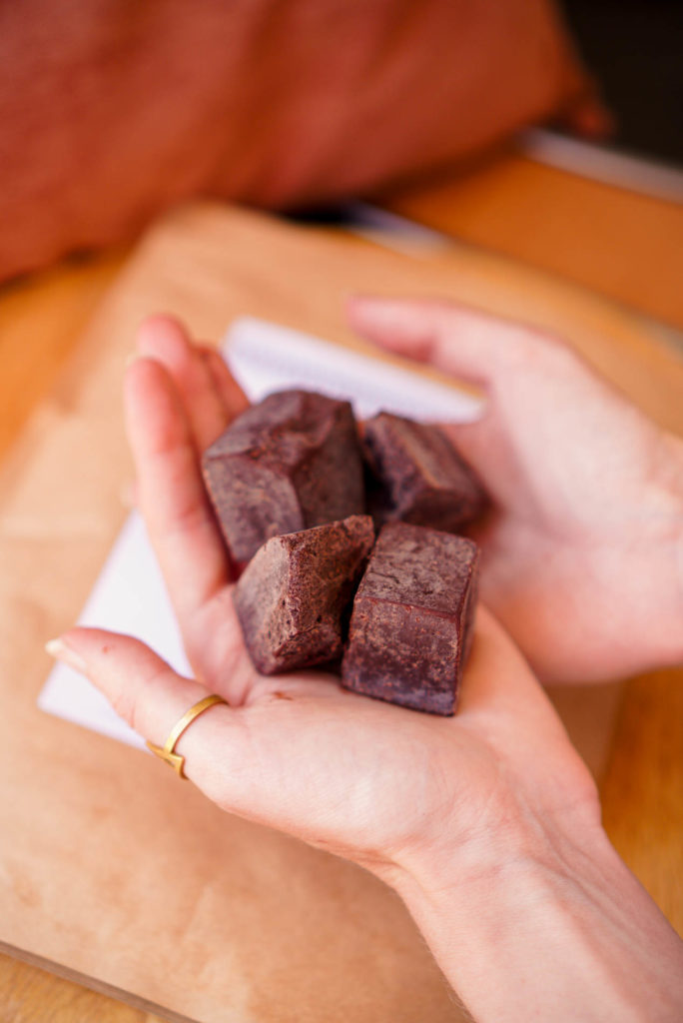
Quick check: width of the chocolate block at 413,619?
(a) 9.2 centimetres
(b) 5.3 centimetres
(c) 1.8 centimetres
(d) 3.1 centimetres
d
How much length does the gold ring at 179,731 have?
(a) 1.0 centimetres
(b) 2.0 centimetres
b
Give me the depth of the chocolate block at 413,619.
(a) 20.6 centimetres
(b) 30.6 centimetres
b
